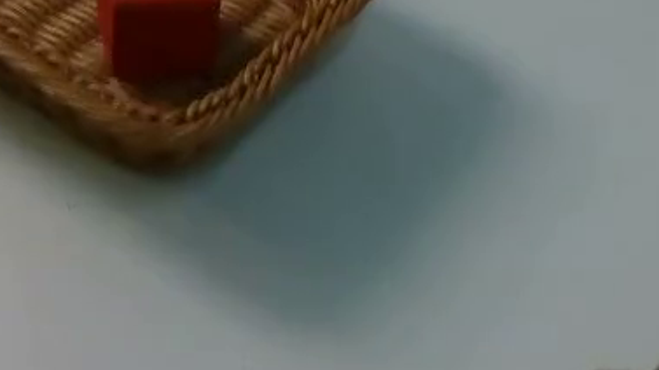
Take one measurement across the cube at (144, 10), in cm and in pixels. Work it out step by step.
True size ~ 5.8 cm
Edges: (98, 12), (218, 7)
Size in the image = sqrt((218 - 98)**2 + (12 - 7)**2) = 120 px
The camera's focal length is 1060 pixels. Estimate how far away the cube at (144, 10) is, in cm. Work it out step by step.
Distance = focal length * true size / size in the image = 1060 * 5.8 / 120 = 51.2 cm
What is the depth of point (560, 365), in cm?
46.2
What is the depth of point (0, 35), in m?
0.456
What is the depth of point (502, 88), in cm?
57.5
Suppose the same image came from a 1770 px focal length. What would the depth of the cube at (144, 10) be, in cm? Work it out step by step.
Distance = focal length * true size / size in the image = 1770 * 5.8 / 120 = 85.5 cm
